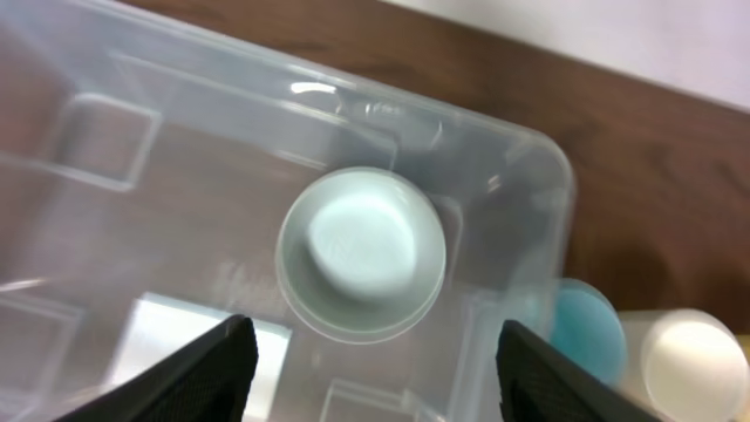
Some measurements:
the light blue cup less than 42 cm from the end effector fingertips
Yes or no?

yes

